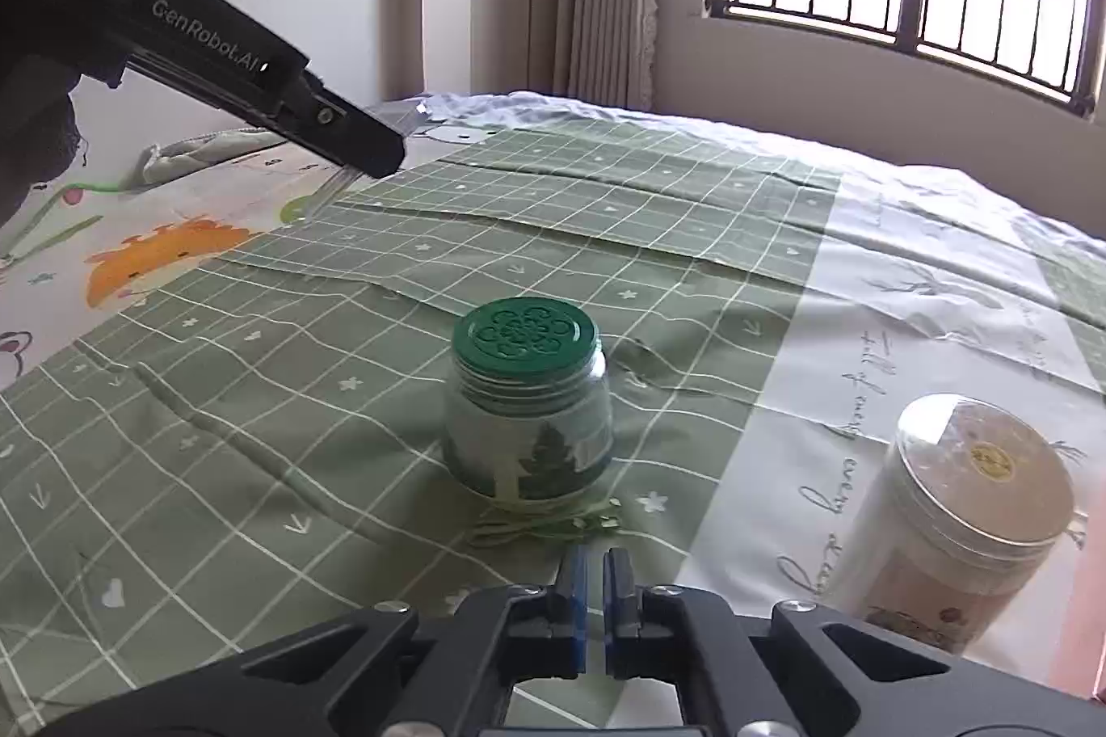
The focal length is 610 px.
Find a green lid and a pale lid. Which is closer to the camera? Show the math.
Green lid: pixel (526, 336), depth: about 26.8 cm
Pale lid: pixel (963, 510), depth: about 16.0 cm
Depths: 16.0 < 26.8
Answer: pale lid
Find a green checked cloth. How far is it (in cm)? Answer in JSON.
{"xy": [260, 389], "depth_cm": 34.1}
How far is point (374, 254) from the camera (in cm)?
51.4
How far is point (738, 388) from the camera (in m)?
0.376
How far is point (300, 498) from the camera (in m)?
0.280
